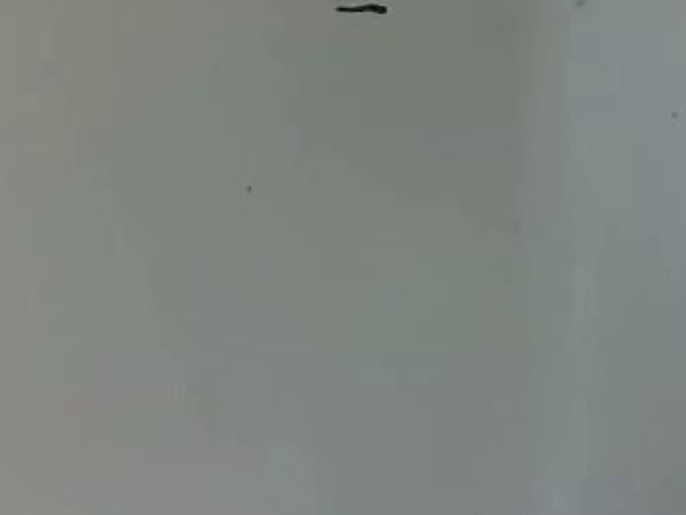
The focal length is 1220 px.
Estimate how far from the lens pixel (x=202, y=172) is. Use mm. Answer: 330
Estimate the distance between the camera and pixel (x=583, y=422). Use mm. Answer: 384
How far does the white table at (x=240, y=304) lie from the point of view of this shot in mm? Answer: 339
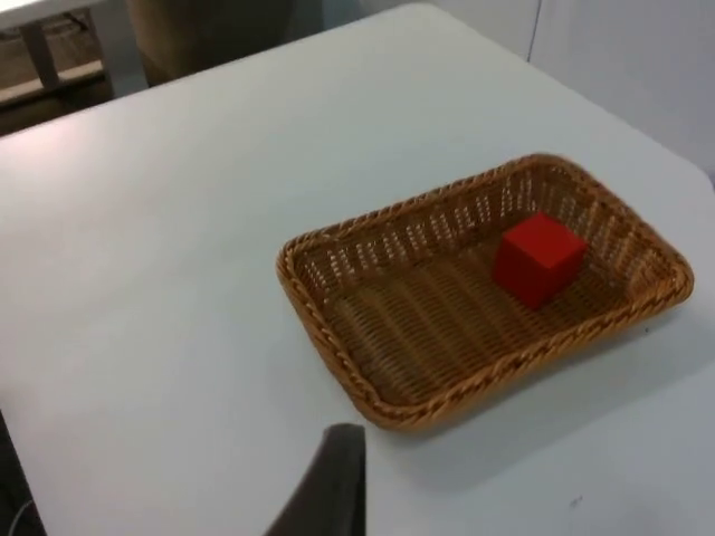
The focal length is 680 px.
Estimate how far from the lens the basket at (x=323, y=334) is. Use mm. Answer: 492
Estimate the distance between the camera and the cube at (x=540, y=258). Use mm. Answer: 536
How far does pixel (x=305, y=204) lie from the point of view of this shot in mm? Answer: 683
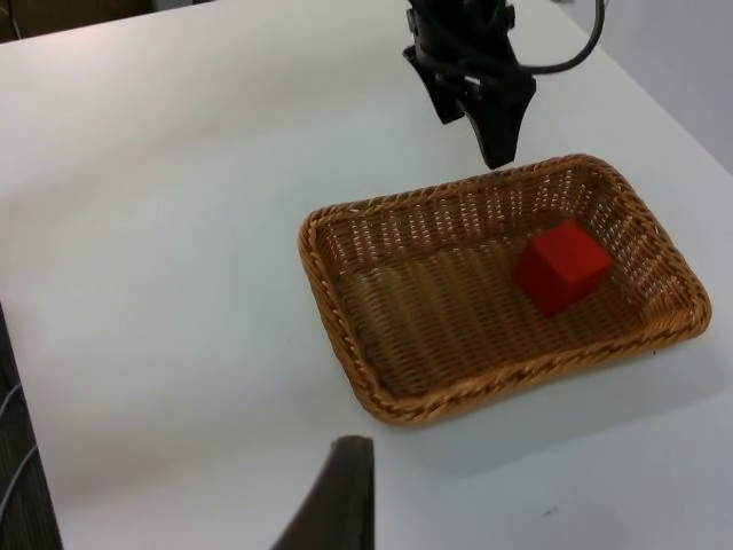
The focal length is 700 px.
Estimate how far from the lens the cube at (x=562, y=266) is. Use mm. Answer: 547
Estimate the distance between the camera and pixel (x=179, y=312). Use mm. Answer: 566
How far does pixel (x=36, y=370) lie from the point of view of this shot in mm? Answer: 525
